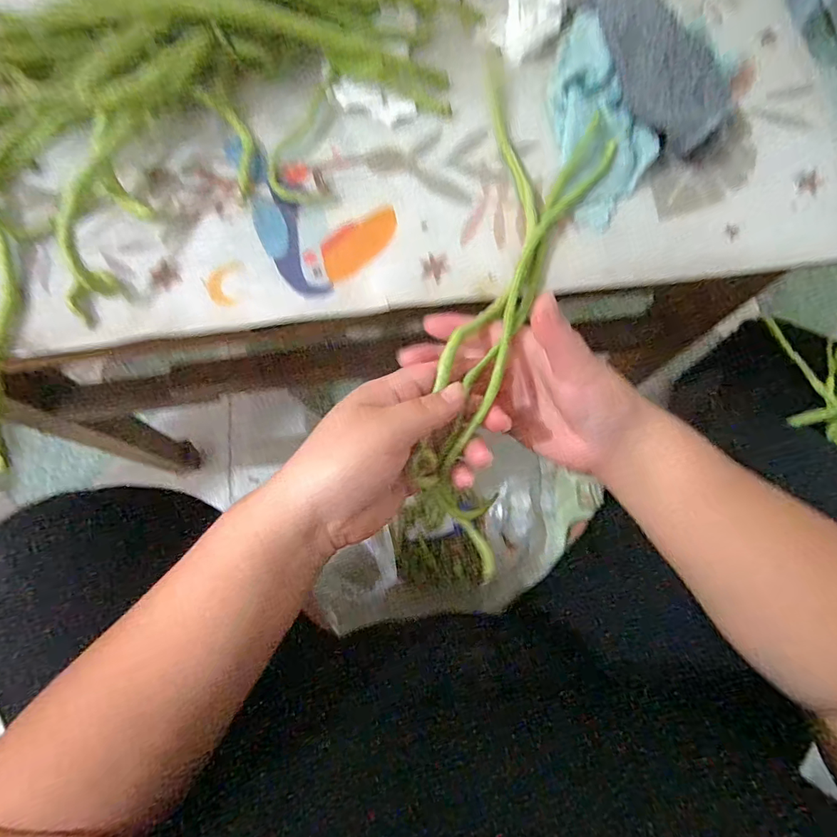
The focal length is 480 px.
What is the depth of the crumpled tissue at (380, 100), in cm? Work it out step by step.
Endpoints: (333, 89), (417, 117)
Physical size ≈ 6.4 cm
Size in the image = √((417 - 333)² + (117 - 89)²) = 89 px
Depth = focal length × physical size / size in the image = 480 × 6.4 / 89 = 34.5 cm
